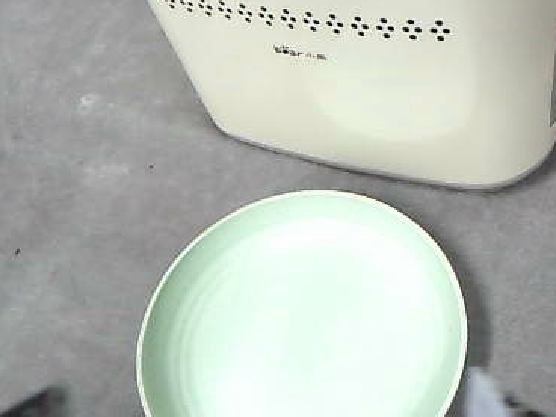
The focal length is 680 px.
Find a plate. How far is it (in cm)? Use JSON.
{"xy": [302, 343], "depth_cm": 42.1}
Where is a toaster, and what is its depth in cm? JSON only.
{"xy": [407, 44], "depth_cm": 33.4}
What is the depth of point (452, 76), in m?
0.343
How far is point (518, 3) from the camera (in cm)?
30.4
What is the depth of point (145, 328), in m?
0.430
